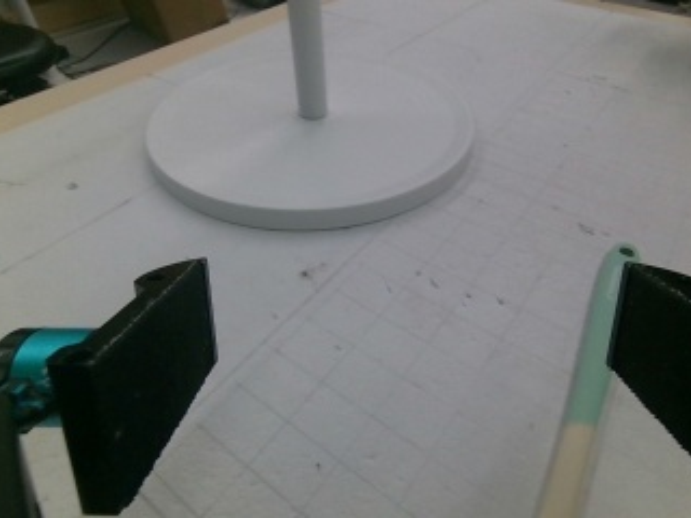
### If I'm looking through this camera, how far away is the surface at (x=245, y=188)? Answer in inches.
Approximately 9.7 inches.

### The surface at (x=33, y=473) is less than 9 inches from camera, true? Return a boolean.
True

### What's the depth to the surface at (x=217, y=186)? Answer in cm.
Approximately 25.0 centimeters.

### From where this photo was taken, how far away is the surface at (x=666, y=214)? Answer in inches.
Approximately 9.7 inches.

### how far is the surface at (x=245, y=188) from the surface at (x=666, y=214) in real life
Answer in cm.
Approximately 22.7 centimeters.

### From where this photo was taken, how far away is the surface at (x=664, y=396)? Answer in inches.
Approximately 3.1 inches.

